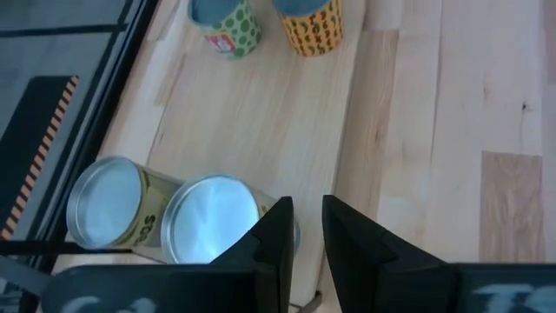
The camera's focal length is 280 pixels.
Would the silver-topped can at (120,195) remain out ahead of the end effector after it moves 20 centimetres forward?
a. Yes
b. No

b. No

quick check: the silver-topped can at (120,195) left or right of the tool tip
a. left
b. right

a. left

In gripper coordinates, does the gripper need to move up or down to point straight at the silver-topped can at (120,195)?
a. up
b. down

b. down

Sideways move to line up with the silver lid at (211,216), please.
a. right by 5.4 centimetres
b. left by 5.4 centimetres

b. left by 5.4 centimetres

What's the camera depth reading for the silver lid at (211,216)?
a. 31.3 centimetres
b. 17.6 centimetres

b. 17.6 centimetres

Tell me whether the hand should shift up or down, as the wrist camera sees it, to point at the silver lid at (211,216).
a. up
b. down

b. down

